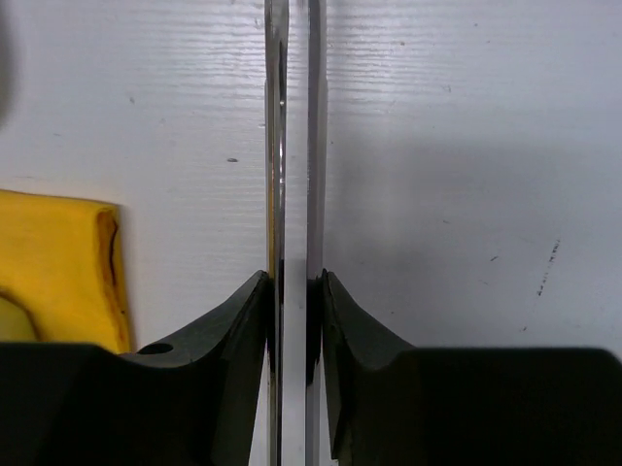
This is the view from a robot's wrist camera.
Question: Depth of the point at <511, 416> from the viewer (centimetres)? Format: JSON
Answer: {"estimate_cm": 3.1}

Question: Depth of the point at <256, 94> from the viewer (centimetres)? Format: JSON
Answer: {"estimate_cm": 15.8}

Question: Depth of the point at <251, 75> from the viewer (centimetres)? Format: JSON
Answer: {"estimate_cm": 15.6}

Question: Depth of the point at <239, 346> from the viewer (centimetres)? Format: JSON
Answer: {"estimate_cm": 8.9}

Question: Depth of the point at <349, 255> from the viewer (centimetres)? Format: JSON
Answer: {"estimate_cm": 17.3}

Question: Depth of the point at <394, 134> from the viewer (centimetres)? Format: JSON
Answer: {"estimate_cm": 15.5}

